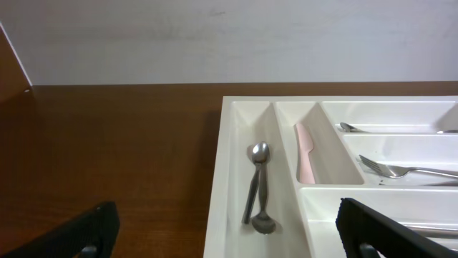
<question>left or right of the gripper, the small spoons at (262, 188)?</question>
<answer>right</answer>
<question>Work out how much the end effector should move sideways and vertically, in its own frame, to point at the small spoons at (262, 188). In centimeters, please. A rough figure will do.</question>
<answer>5 cm right; 14 cm down</answer>
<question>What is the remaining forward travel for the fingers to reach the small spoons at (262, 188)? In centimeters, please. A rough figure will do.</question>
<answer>about 18 cm</answer>
